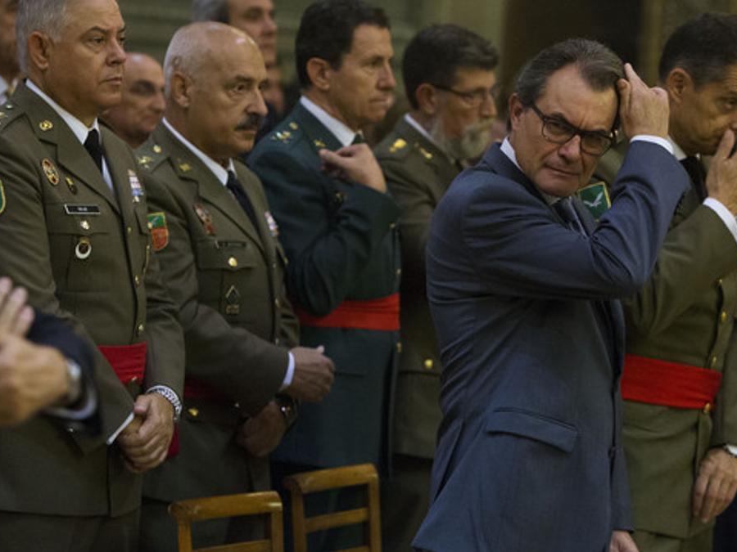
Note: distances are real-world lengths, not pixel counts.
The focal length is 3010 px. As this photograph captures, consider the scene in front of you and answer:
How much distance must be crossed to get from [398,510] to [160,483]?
134 cm

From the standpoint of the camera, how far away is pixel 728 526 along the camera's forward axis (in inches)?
347

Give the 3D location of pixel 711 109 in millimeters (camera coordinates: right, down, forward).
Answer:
(717, -350, 6293)

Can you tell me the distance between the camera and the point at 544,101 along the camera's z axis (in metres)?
5.19

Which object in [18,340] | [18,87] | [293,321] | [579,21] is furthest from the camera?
[579,21]

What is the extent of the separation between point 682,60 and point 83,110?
4.24 feet

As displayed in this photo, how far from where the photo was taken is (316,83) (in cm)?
792

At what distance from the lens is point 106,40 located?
6.03m

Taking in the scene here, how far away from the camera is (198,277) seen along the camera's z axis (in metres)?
6.77

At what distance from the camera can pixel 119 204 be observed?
5.96 m

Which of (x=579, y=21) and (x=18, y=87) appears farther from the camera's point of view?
(x=579, y=21)

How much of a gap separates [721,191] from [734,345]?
1.97ft

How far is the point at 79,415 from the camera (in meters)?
3.99

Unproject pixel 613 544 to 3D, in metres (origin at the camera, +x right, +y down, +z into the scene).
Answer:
(0.45, 0.49, 5.53)

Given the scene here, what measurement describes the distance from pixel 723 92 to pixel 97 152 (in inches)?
51.6

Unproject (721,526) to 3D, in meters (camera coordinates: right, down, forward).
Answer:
(1.03, 0.73, 8.78)

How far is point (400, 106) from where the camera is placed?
11.5 m

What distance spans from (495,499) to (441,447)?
0.28m

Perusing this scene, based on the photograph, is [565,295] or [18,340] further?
[565,295]

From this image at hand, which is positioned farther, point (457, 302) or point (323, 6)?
point (323, 6)

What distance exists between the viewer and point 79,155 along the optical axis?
5.90 meters

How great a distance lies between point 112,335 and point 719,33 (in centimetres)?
144

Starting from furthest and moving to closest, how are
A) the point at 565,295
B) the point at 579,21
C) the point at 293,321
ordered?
1. the point at 579,21
2. the point at 293,321
3. the point at 565,295
